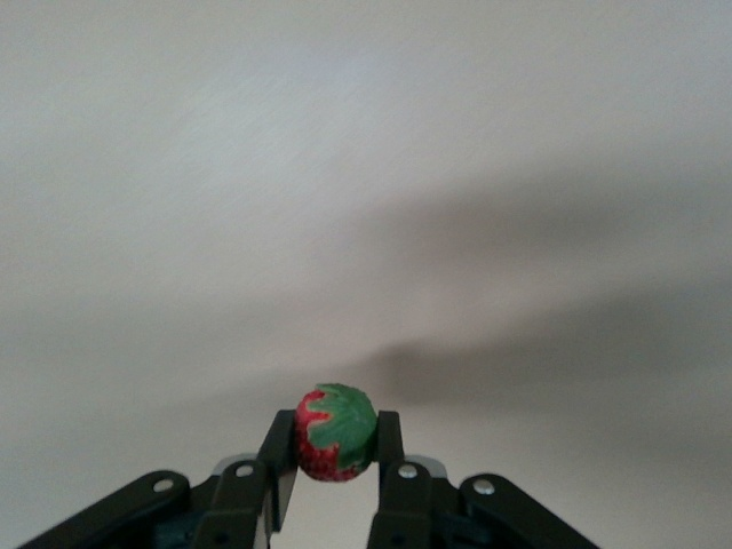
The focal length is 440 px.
the strawberry span across = 1 inch
